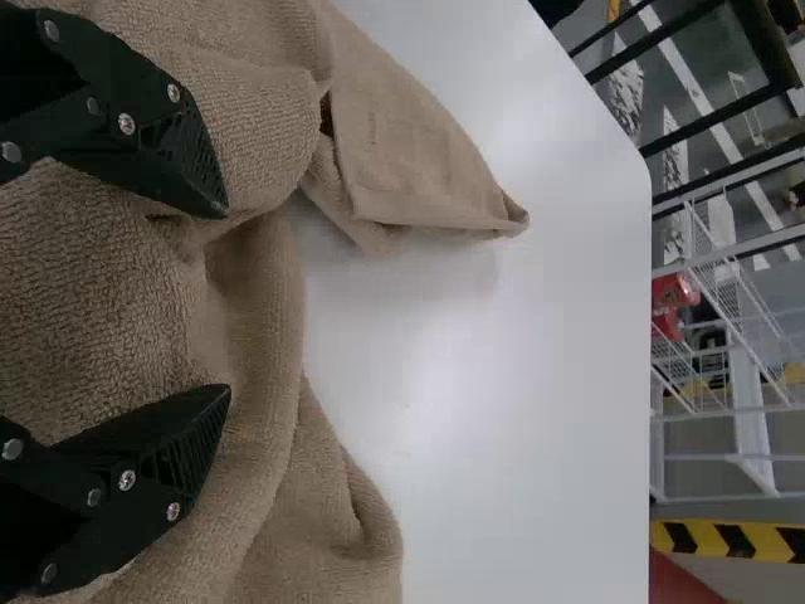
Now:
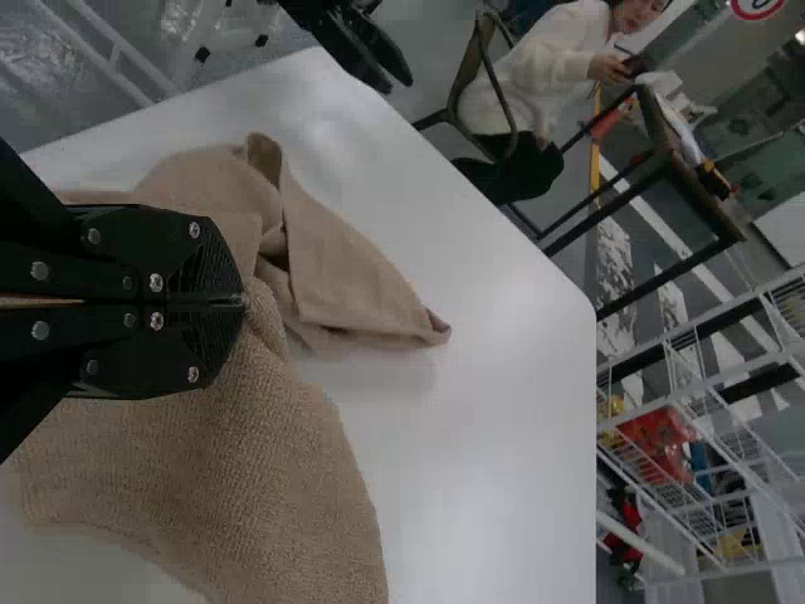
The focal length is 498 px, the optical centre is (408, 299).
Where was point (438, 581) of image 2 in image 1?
[512, 521]
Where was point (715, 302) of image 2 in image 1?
[717, 150]
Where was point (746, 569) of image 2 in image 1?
[712, 414]
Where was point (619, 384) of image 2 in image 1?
hidden
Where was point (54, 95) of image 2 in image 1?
out of view
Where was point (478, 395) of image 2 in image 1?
[543, 292]
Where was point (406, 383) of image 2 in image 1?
[470, 284]
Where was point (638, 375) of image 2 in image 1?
hidden
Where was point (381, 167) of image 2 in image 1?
out of view
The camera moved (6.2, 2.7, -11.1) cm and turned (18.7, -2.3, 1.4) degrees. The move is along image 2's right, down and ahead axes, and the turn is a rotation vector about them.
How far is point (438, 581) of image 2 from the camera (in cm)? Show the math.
In image 1: (512, 521)
Lens distortion: small
Corrected for the turn = (512, 521) rotated by (-18.7, 2.3, -1.4) degrees = (571, 759)
Parallax in y = 759 - 581 = 178 px
Pixels from centre = 759 - 299 = 460 px
Depth = (focal length × move down - pixels from centre × move ahead) / parallax = (498 × 2.7 - 460 × (-11.1)) / 178 = (1344.6 - (-5106)) / 178 = 6450.6 / 178 = 36.2 cm
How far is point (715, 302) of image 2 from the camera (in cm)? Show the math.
In image 1: (717, 150)
Lens distortion: small
Corrected for the turn = (717, 150) rotated by (-18.7, 2.3, -1.4) degrees = (729, 308)
Parallax in x = 729 - 715 = 14 px
Pixels from centre = 729 - 408 = 321 px
Depth = (focal length × move right - pixels from centre × move ahead) / parallax = (498 × 6.2 - 321 × (-11.1)) / 14 = (3087.6 - (-3563.1)) / 14 = 6650.7 / 14 = 475.1 cm
